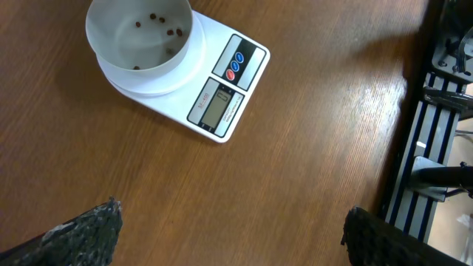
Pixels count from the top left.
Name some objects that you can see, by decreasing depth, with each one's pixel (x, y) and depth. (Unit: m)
1. white kitchen scale: [208, 92]; 0.325 m
2. white bowl: [140, 38]; 0.312 m

